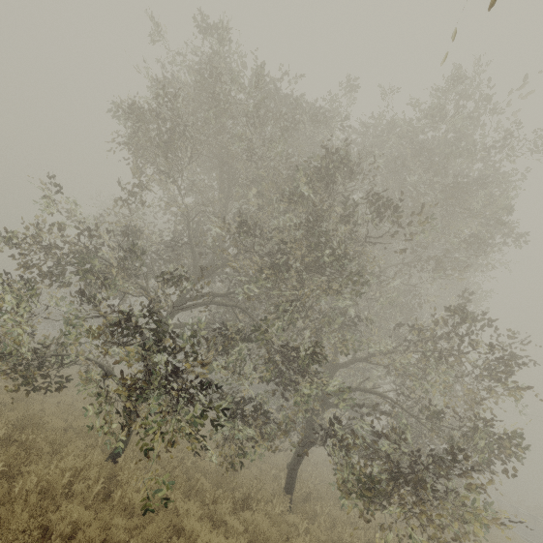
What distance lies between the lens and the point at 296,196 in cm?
778

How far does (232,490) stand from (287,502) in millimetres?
1910

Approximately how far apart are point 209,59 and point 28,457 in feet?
39.5

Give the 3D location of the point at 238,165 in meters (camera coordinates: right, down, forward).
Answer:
(-1.17, -3.77, 10.89)

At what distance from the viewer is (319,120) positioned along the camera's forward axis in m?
10.4

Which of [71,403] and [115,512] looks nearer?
[115,512]

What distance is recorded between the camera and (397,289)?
15440 millimetres

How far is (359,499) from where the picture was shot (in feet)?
27.0

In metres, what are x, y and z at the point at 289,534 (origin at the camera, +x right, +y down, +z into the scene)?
(0.51, 7.37, 8.71)

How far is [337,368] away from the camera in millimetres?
12215

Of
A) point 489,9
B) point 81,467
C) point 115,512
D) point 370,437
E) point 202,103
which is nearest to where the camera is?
point 489,9

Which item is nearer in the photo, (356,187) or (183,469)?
(183,469)

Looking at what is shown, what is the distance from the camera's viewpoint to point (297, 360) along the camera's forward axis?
9.31 meters

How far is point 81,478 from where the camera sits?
7.11 m

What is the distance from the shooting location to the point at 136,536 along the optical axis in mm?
5978

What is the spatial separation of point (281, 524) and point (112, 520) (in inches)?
193

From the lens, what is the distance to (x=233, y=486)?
10485 millimetres

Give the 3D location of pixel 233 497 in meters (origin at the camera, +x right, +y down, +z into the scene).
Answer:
(-1.07, 6.40, 8.75)

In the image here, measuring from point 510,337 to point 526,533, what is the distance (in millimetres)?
24429

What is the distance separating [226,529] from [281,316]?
19.8 feet

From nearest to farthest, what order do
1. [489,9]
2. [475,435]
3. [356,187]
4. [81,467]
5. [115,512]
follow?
[489,9] → [115,512] → [81,467] → [475,435] → [356,187]

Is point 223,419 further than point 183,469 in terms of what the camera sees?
No

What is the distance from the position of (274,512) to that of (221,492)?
1.76 meters
